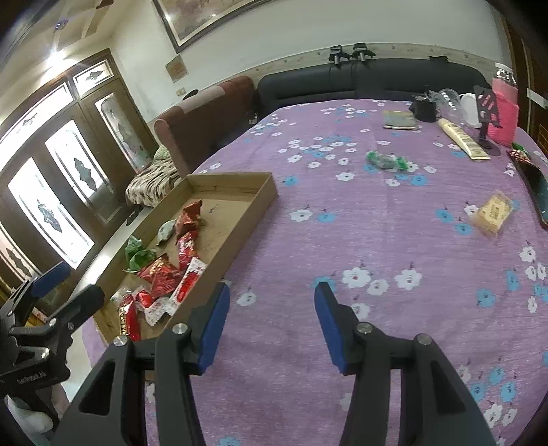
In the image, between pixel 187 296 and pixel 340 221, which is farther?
pixel 340 221

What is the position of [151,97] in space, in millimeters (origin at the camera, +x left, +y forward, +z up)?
(1711, 2166, 1909)

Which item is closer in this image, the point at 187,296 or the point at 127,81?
the point at 187,296

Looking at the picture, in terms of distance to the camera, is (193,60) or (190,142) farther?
(193,60)

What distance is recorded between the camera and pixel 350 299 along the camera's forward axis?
0.166m

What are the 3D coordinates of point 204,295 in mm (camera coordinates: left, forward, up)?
(69, 200, -64)

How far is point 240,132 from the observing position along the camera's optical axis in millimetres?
1353

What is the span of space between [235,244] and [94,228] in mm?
3033

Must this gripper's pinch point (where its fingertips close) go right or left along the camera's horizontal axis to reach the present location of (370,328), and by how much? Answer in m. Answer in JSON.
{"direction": "right", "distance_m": 0.039}

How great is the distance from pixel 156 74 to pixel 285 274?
303.7cm

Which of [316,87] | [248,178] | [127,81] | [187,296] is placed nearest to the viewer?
[187,296]

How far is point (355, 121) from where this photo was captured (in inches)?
16.50

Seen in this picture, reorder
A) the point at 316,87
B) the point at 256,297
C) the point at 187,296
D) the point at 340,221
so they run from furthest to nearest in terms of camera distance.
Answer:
the point at 316,87 → the point at 340,221 → the point at 256,297 → the point at 187,296

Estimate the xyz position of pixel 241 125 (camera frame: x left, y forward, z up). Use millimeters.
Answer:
(235, 1461, 822)

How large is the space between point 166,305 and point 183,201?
0.233 metres

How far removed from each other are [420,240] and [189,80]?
8.491 feet

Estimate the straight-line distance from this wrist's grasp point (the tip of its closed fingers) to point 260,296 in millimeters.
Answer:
74

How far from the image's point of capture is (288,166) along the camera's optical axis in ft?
1.148

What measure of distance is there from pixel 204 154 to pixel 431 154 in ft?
4.558

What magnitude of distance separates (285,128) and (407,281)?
1.572ft

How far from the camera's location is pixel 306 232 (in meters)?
0.236

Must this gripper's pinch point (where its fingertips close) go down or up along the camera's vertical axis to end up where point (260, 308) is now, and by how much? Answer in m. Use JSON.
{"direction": "down", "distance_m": 0.034}

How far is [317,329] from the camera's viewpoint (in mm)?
157

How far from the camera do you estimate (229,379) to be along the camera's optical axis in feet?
0.472

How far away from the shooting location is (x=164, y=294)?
20.8 cm

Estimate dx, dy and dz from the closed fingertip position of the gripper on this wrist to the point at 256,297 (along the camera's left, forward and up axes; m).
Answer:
(0.017, 0.069, -0.027)

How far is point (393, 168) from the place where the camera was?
0.854 ft
